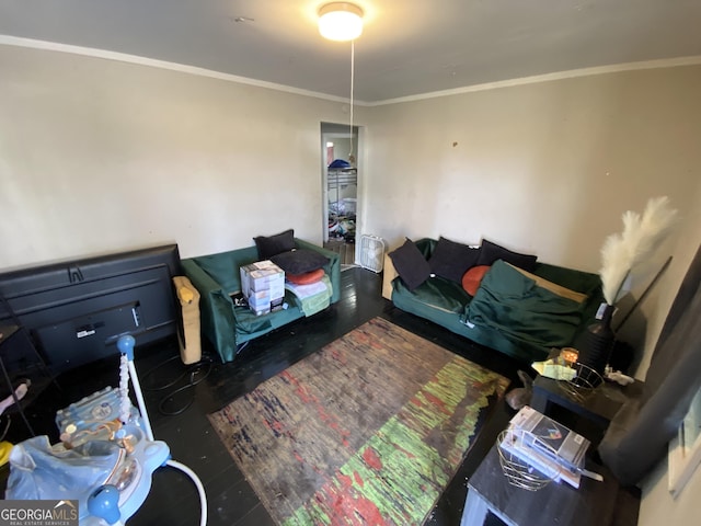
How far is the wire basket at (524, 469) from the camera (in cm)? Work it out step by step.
Endpoints: (499, 433), (543, 487)
True size: about 27.3 cm
Size in pixels = sqrt((543 - 499)^2 + (487 - 433)^2) = 70 px
Focal length: about 280 px
Distance from the camera = focal length * true size / size in pixels = 280 * 27.3 / 70 = 109.2 cm
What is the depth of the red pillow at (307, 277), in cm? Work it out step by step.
Endpoints: (286, 281), (324, 274)
True size: about 37.9 cm
Size in pixels = sqrt((324 - 286)^2 + (281 - 274)^2) = 39 px
Distance from the camera = focal length * true size / size in pixels = 280 * 37.9 / 39 = 272.1 cm
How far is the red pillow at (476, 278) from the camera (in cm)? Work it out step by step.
Endpoints: (485, 265), (469, 295)
True size: about 34.4 cm
Size in pixels = sqrt((485 - 469)^2 + (295 - 265)^2) = 34 px
Distance from the camera = focal length * true size / size in pixels = 280 * 34.4 / 34 = 283.3 cm
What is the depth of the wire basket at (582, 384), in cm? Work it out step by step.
Endpoints: (570, 367), (600, 386)
True size: about 17.8 cm
Size in pixels = sqrt((600 - 570)^2 + (386 - 367)^2) = 36 px
Distance from the camera = focal length * true size / size in pixels = 280 * 17.8 / 36 = 138.4 cm
